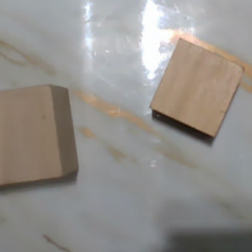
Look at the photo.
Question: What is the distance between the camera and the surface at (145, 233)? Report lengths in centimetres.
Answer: Approximately 42.9 cm.

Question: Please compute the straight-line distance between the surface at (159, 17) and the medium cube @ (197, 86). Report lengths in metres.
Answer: Approximately 0.077 m.

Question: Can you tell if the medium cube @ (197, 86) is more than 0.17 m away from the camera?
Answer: Yes.

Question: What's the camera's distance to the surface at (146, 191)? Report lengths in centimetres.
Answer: Somewhere near 42.8 cm.

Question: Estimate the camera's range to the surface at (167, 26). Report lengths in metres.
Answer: About 0.426 m.

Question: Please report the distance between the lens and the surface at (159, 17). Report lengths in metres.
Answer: The surface at (159, 17) sits about 0.427 m away.

